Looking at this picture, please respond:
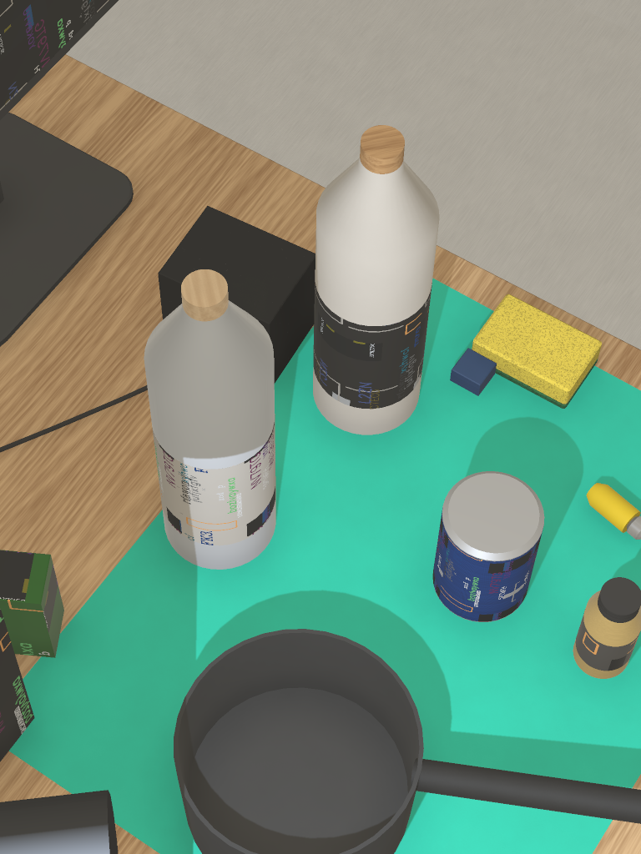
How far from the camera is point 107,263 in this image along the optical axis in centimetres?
155.9

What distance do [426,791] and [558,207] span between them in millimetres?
1661

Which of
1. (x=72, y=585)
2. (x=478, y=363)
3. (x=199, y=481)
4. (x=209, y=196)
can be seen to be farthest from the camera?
(x=209, y=196)

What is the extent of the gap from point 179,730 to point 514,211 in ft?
5.412

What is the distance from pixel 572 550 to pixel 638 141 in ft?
5.038

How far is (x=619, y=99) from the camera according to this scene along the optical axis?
2.871 metres

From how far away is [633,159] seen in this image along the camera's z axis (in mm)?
2807

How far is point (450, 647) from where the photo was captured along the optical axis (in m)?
1.375

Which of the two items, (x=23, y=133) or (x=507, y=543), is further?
(x=23, y=133)

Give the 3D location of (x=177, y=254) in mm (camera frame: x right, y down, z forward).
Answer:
(-114, -137, 1445)

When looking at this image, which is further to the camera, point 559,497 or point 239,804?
point 559,497

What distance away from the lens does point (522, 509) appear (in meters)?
1.313

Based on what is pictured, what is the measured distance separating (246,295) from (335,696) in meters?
0.321

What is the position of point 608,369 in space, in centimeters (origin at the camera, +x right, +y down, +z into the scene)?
(23.9, -4.7, 150.9)

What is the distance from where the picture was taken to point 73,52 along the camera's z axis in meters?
2.906

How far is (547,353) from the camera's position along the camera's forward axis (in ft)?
4.861

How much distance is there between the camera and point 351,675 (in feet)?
4.302
